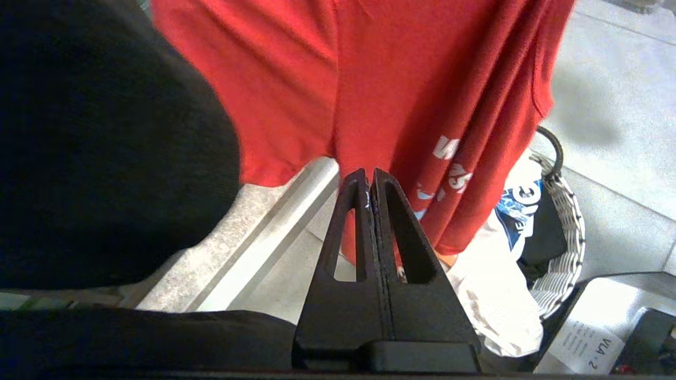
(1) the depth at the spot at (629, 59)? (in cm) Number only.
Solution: 108.4
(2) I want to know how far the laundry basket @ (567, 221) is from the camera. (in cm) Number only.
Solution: 64.9
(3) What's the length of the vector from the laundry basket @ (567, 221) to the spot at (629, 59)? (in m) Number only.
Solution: 0.819
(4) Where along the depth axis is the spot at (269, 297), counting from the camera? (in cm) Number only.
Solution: 96.3
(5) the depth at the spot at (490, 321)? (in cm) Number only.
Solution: 56.7
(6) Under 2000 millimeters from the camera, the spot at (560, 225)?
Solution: yes
